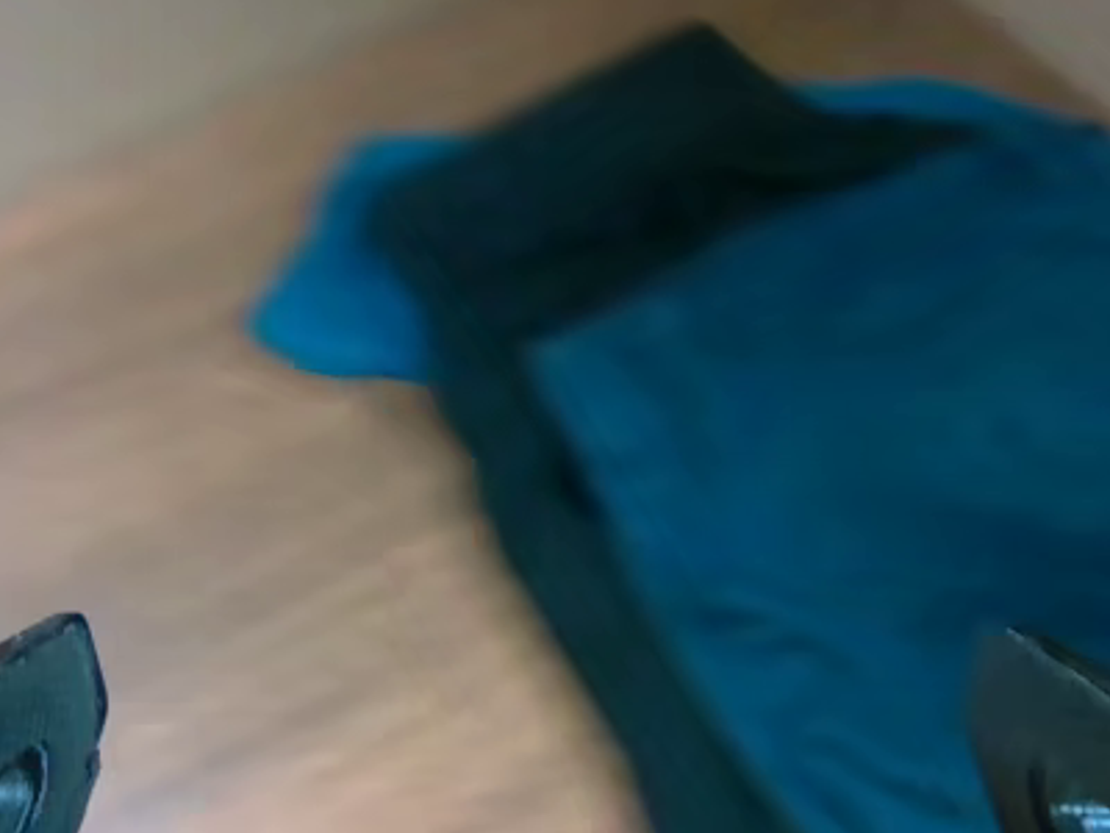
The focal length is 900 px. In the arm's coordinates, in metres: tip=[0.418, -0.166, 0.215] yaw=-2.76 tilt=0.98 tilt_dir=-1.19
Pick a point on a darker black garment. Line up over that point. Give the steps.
Darker black garment: pixel (667, 151)
Going straight down, the gripper lands at: (556, 809)
Gap right in the image ≈ 0.045 m
Gap up in the image ≈ 0.236 m
Image right, in the arm's axes = (cos(yaw), sin(yaw)) = (cos(-2.76), sin(-2.76)) = (-0.928, -0.372)
Image up, in the arm's axes = (-sin(yaw), cos(yaw)) = (0.372, -0.928)
Move = gap right * image right + gap up * image up = 0.045 * (-0.928, -0.372) + 0.236 * (0.372, -0.928) = (0.046, -0.236) m
Target = tip + move = (0.418, -0.166) + (0.046, -0.236) = (0.464, -0.402) m
Length of the move = sqrt(0.046^2 + (-0.236)^2) = 0.240 m
Lined up already (within 0.02 m)? 0.240 >= 0.02, so no
